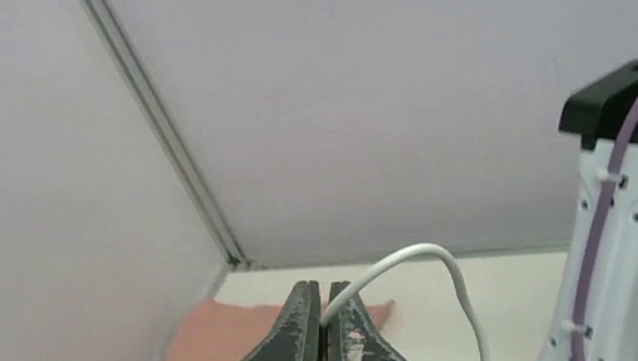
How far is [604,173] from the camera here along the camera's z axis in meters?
0.393

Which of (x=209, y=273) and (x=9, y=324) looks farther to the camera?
(x=209, y=273)

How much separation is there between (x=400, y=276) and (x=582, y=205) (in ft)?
1.916

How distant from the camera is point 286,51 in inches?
36.84

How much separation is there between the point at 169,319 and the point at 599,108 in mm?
818

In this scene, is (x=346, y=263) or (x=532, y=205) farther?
(x=346, y=263)

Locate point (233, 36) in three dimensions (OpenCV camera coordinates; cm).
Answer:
(-12.4, -20.8, 94.9)

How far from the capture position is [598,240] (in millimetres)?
397

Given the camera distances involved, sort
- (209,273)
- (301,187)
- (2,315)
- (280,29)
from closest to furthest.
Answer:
(2,315) → (280,29) → (301,187) → (209,273)

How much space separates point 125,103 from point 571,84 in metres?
0.660

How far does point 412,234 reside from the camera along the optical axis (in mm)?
1072

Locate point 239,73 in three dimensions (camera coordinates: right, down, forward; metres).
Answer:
(-0.120, -0.159, 0.983)

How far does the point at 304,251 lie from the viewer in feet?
3.836

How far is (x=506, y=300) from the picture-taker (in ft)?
2.824

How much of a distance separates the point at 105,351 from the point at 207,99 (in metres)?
0.411

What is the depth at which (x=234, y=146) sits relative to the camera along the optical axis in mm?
1072

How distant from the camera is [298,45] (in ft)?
3.038
